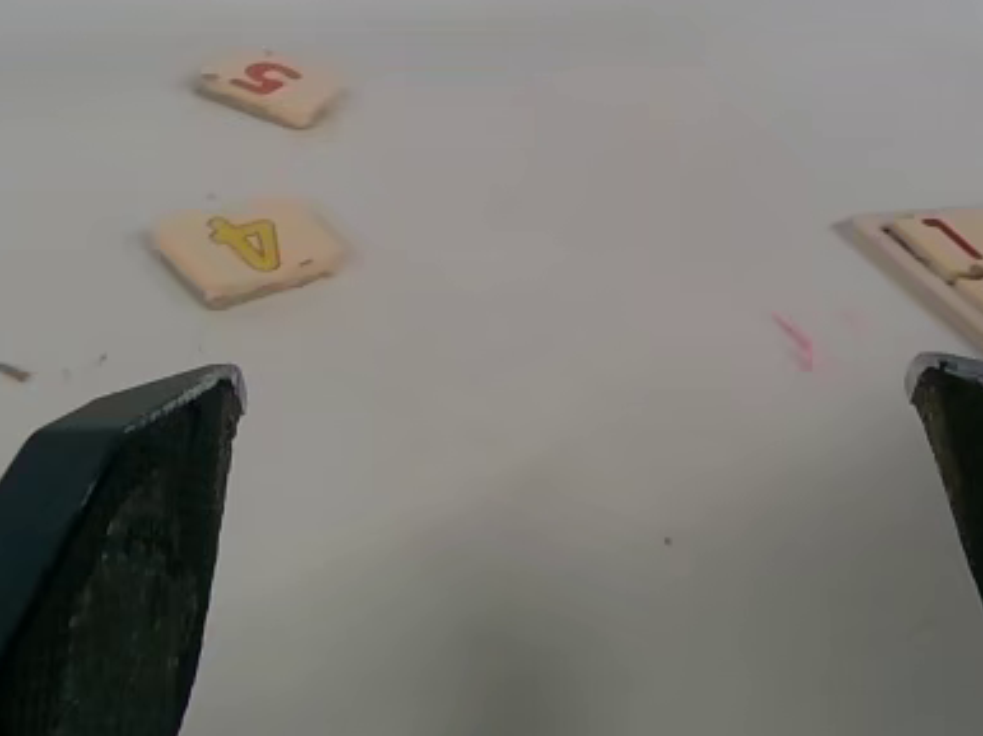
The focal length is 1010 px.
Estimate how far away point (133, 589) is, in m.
0.073
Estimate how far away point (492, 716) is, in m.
0.148
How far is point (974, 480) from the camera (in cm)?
9.1
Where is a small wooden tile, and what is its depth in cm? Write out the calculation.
Pixel: (268, 245)
Opposite edges: (174, 268), (323, 225)
Apparent size = √((323 − 174)² + (268 − 225)²) = 155 px
Actual size ≈ 3.6 cm
Depth = focal length × actual size / apparent size = 1010 × 3.6 / 155 = 23.5 cm
